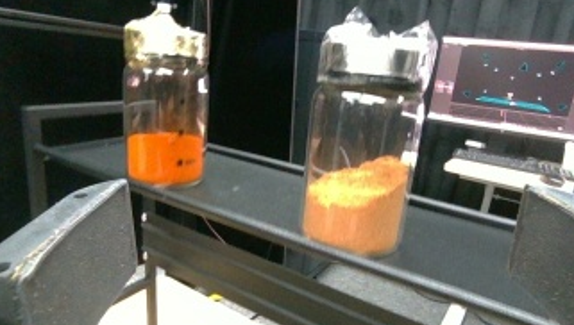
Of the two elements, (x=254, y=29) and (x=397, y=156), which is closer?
(x=397, y=156)

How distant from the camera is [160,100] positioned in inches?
9.74

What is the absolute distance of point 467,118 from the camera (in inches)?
72.29

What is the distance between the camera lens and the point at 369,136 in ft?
0.580

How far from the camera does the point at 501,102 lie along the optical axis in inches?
69.29

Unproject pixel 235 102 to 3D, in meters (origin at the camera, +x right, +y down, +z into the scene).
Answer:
(-0.193, -0.222, 1.446)

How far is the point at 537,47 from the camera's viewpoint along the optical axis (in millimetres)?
1669

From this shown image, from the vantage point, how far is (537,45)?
1670 mm

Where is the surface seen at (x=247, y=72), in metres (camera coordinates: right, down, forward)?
(-0.142, -0.326, 1.407)

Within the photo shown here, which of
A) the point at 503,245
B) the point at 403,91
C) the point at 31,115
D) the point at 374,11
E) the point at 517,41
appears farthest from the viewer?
the point at 374,11

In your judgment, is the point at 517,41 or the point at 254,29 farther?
the point at 517,41

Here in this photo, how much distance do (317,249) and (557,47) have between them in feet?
6.244

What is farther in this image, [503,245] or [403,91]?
[503,245]

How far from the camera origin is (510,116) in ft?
5.728

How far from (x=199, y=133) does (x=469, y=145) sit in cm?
189.3

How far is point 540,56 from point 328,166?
1.882m

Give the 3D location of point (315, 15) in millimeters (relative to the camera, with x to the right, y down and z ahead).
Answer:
(176, -912, 2407)

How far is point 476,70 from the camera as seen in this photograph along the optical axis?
5.903ft

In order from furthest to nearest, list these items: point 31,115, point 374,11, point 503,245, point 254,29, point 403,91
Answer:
point 374,11
point 254,29
point 31,115
point 503,245
point 403,91

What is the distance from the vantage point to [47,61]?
107.6cm

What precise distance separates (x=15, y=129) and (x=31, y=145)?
91.8 centimetres

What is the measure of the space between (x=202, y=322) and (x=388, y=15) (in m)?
2.091

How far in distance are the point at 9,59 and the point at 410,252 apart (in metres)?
1.162
